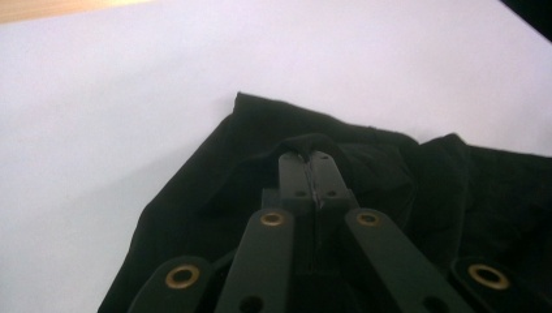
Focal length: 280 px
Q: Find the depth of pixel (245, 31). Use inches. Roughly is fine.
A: 9 in
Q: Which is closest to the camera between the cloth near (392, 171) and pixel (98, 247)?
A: pixel (98, 247)
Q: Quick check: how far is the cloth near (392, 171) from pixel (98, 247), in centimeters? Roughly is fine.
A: 17 cm
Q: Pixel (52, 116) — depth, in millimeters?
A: 166 mm
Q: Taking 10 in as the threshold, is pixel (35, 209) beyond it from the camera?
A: no
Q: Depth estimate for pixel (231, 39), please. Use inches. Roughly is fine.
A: 9 in
